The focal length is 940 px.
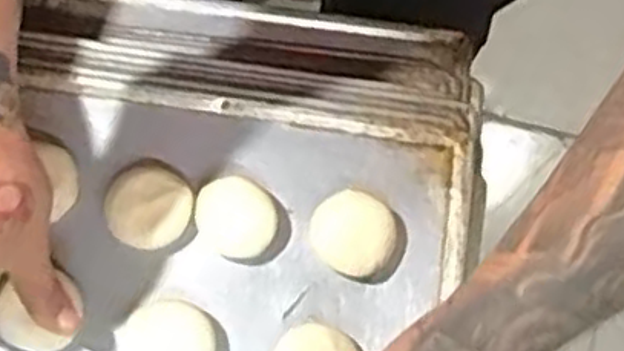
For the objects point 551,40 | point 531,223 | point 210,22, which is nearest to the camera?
point 531,223

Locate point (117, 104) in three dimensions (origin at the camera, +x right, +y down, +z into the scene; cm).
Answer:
(-12.4, -4.5, 58.9)

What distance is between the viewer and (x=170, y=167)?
576mm

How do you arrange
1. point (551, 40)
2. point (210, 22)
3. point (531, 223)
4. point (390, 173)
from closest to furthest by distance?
point (531, 223) → point (390, 173) → point (210, 22) → point (551, 40)

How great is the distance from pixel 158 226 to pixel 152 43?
0.162 m

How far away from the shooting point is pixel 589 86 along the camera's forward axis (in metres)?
1.334

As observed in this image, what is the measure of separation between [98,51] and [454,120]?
0.241m

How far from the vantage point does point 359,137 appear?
1.963 feet

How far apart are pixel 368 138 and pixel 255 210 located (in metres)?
0.091

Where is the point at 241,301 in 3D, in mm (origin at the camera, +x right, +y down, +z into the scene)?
(-43, 76, 564)

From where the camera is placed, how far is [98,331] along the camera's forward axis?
54.6 centimetres

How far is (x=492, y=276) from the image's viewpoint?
0.410m

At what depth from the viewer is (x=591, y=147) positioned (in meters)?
0.380

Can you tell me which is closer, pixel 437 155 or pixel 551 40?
pixel 437 155

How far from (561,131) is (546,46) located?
4.93 inches

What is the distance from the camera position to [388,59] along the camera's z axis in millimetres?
690

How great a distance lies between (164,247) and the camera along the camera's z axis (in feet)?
1.855

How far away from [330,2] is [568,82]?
65.0 centimetres

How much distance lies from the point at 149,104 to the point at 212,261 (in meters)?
0.109

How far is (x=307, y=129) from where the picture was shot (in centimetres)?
59.9

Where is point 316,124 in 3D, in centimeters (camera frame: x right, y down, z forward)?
(0.2, -3.2, 60.1)

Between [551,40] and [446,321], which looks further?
[551,40]

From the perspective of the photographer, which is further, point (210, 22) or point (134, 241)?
point (210, 22)
